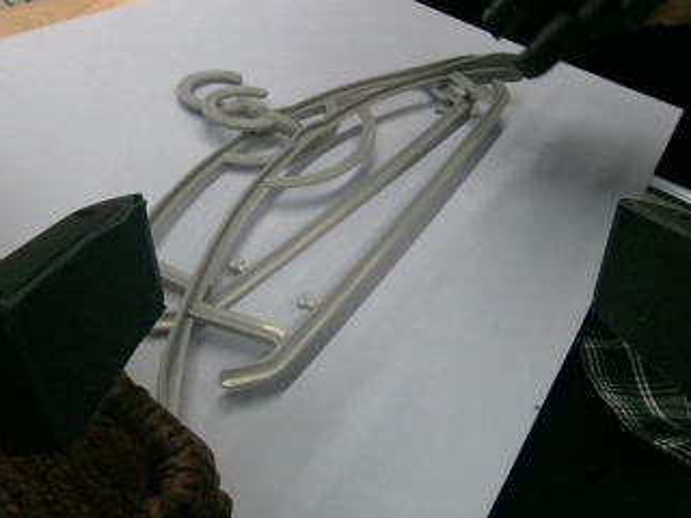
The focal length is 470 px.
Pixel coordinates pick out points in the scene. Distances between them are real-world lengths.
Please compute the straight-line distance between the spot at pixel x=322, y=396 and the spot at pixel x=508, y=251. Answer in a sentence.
The real-world distance between the spot at pixel x=322, y=396 and the spot at pixel x=508, y=251 is approximately 16.2 cm.
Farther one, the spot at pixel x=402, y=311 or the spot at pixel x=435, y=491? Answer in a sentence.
Of the spot at pixel x=402, y=311 and the spot at pixel x=435, y=491, the one with the larger depth is the spot at pixel x=402, y=311.
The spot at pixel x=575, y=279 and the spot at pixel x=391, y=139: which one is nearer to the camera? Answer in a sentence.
Of the spot at pixel x=575, y=279 and the spot at pixel x=391, y=139, nearest the camera position is the spot at pixel x=575, y=279.
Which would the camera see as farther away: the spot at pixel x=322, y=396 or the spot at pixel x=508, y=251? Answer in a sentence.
Looking at the spot at pixel x=322, y=396 and the spot at pixel x=508, y=251, the one further back is the spot at pixel x=508, y=251.
